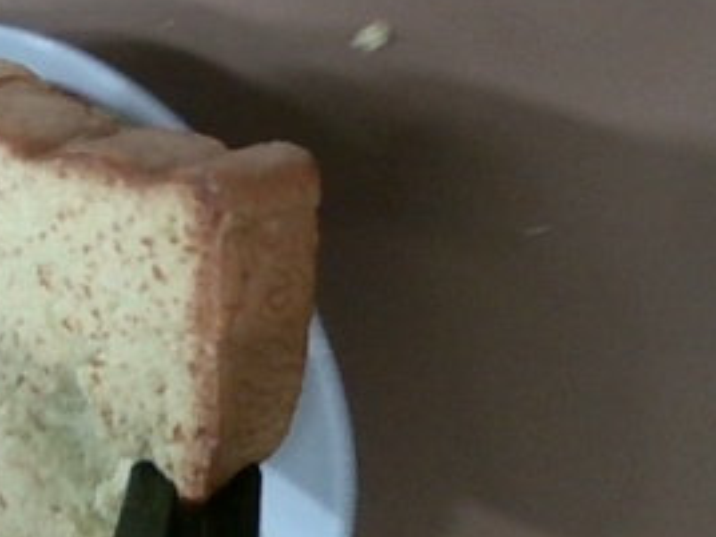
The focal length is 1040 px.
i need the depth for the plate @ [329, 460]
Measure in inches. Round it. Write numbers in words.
Eleven inches.

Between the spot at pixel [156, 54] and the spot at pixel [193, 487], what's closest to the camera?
The spot at pixel [193, 487].

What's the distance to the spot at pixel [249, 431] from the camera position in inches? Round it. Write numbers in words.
Six inches.

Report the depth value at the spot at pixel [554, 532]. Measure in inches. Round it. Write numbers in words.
Twelve inches.

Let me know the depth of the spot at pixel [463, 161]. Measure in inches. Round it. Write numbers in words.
Ten inches.

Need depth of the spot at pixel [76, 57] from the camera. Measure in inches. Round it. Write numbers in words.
Ten inches.

